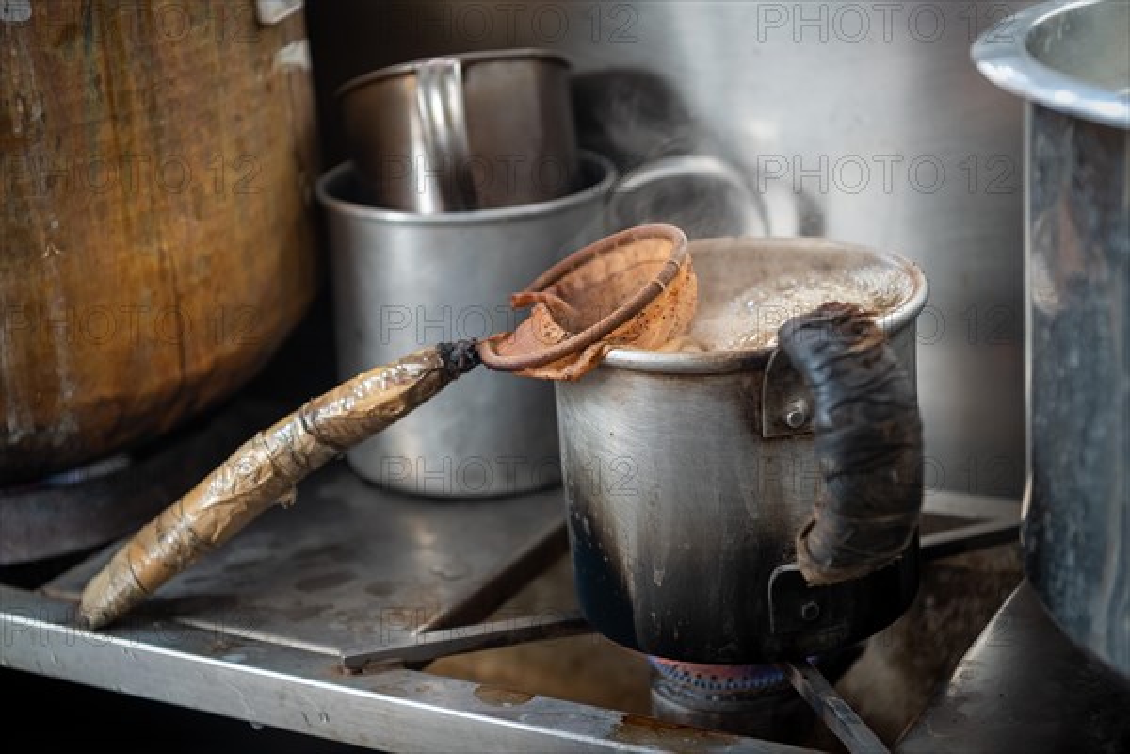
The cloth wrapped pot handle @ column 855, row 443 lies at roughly seventy-five centimetres from the camera.
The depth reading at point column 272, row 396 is one hundred twenty centimetres.
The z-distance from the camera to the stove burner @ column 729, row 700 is ninety centimetres.
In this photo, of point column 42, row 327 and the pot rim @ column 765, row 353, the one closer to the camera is the pot rim @ column 765, row 353.
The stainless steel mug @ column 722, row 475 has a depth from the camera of eighty-three centimetres.
